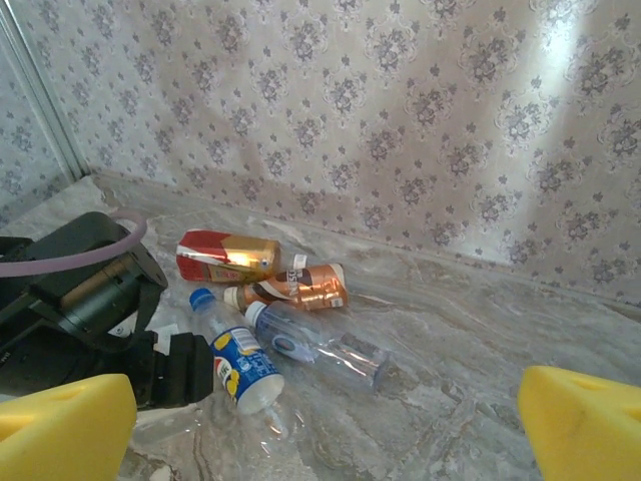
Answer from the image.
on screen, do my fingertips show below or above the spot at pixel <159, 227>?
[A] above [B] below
B
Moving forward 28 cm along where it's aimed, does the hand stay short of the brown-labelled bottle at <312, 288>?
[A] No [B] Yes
B
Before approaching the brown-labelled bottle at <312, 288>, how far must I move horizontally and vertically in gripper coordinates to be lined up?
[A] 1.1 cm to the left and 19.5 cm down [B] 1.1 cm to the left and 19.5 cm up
A
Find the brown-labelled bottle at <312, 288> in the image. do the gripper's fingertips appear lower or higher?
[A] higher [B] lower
B
